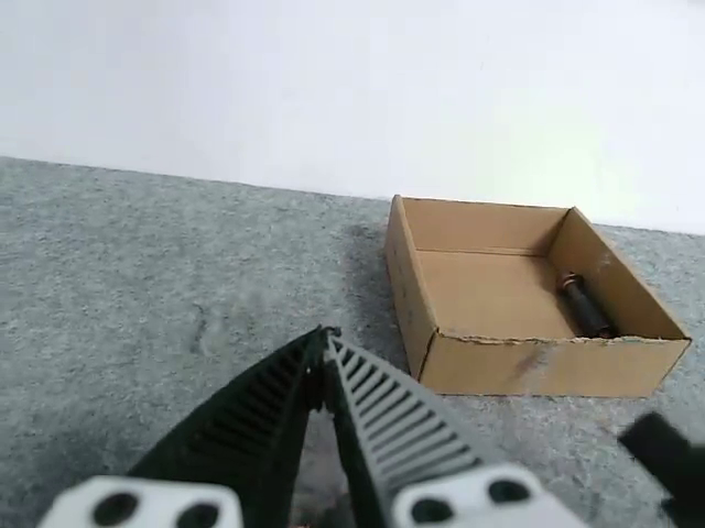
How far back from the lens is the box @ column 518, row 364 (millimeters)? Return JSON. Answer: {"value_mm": 273}
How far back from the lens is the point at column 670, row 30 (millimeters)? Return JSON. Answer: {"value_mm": 388}
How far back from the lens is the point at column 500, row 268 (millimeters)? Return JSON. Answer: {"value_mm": 395}
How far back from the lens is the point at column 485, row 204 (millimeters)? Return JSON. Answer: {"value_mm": 381}
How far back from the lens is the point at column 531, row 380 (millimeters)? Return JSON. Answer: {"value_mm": 283}
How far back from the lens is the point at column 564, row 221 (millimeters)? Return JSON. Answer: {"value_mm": 392}
